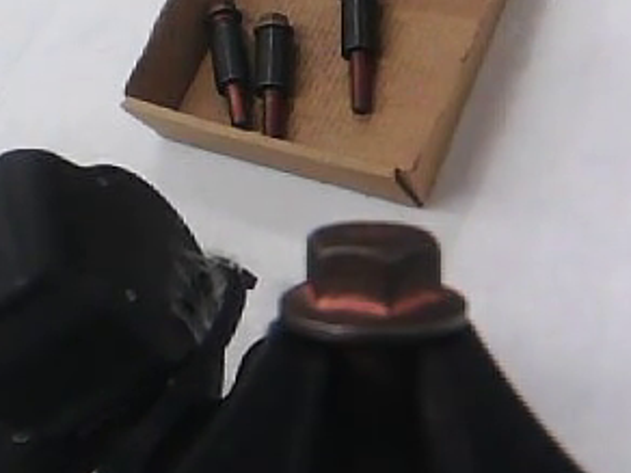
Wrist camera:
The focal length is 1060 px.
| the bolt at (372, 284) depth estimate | 10.9 centimeters |
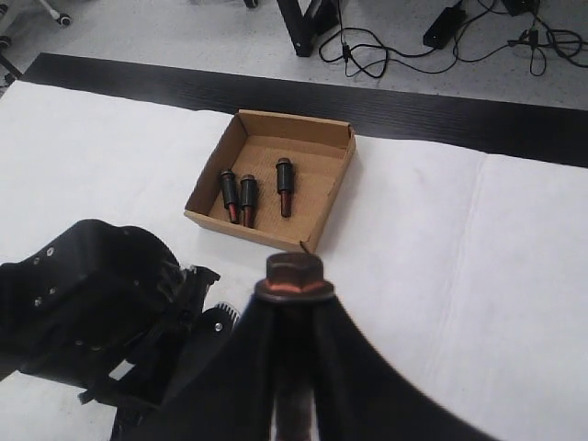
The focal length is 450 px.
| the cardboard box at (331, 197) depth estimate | 48.5 centimeters |
